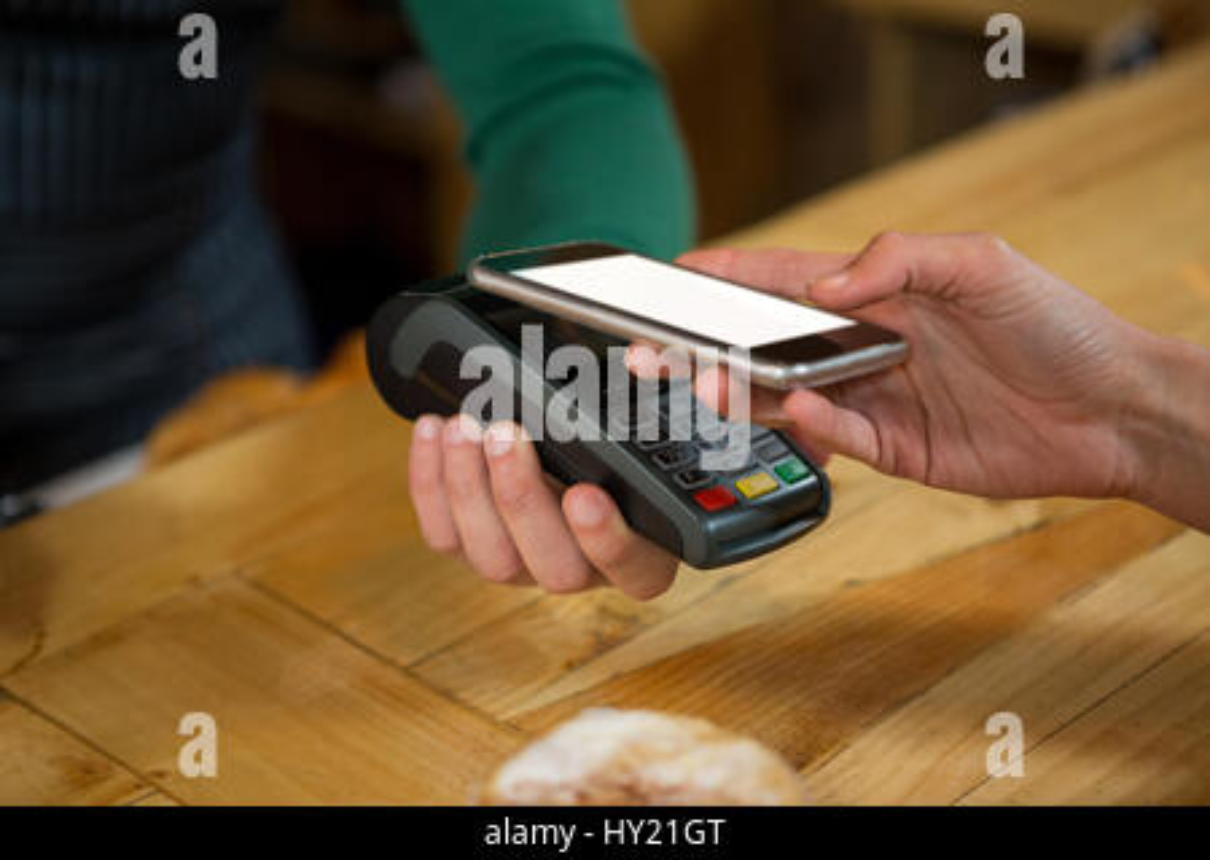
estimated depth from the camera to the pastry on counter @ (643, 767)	66.3 cm
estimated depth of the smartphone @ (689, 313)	70.3 cm
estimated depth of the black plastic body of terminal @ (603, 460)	70.4 cm
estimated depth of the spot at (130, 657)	73.6 cm
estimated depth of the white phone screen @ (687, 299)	71.6 cm
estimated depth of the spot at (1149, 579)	75.6 cm
